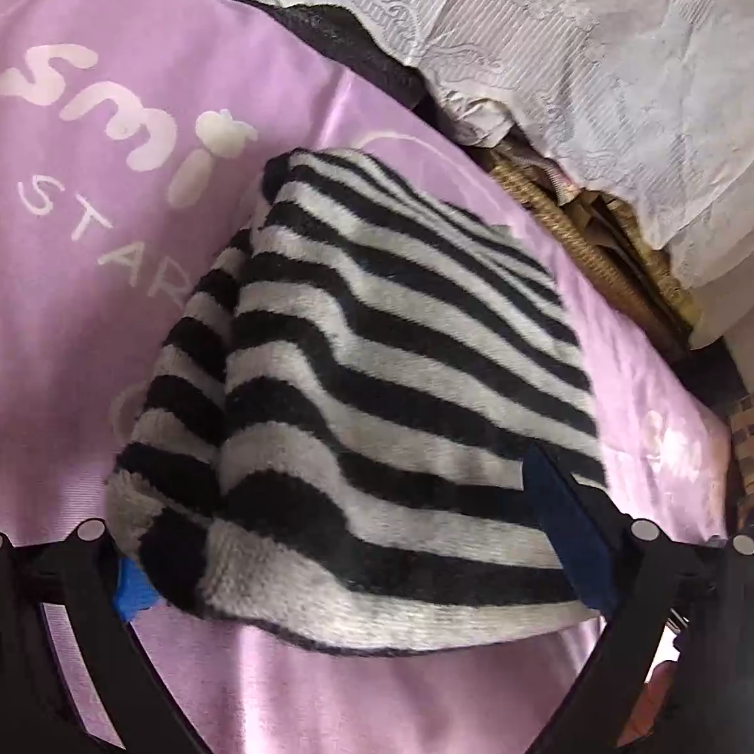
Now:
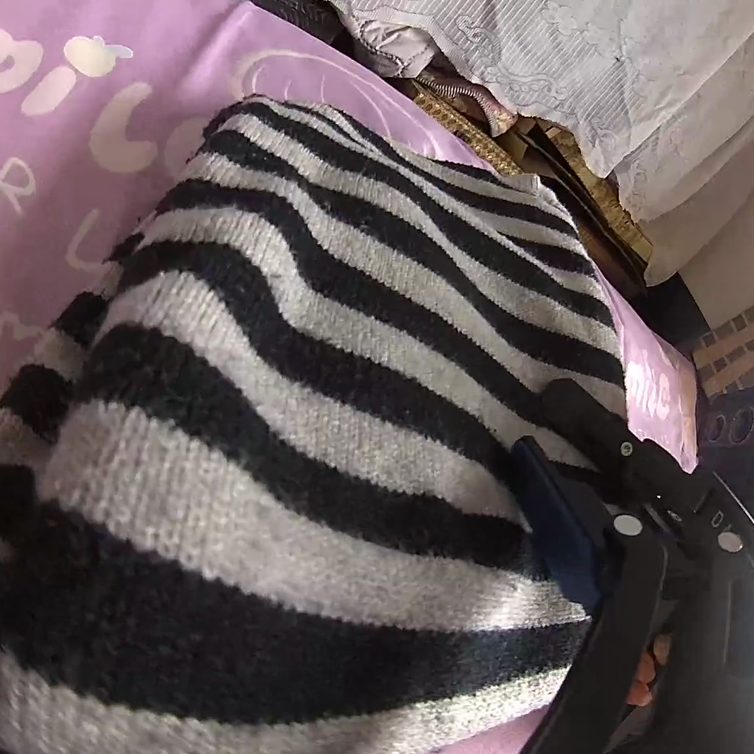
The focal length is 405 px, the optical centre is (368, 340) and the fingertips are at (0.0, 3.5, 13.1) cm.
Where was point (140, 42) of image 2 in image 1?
[262, 118]
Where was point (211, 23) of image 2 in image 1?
[320, 96]
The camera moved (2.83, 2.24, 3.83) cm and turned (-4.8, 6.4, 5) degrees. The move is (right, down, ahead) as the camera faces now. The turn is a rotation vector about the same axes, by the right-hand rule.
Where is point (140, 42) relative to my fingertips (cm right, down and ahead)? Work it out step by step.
Same point in image 1: (262, 118)
Lens distortion: too large to triangulate
Estimated depth ≈ 14.3 cm
Right of the camera ≈ -12.0 cm
Down from the camera ≈ -15.6 cm
From the fingertips = (right, down, depth) - fingertips = (-12.0, -15.6, 14.3) - (0.0, 3.5, 13.1) = (-12.0, -19.1, 1.2) cm
Between the fingers? no
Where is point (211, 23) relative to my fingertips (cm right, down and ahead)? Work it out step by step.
Same point in image 1: (320, 96)
Lens distortion: too large to triangulate
Estimated depth ≈ 18.9 cm
Right of the camera ≈ -10.3 cm
Down from the camera ≈ -20.8 cm
From the fingertips = (right, down, depth) - fingertips = (-10.3, -20.8, 18.9) - (0.0, 3.5, 13.1) = (-10.3, -24.3, 5.8) cm
Between the fingers? no
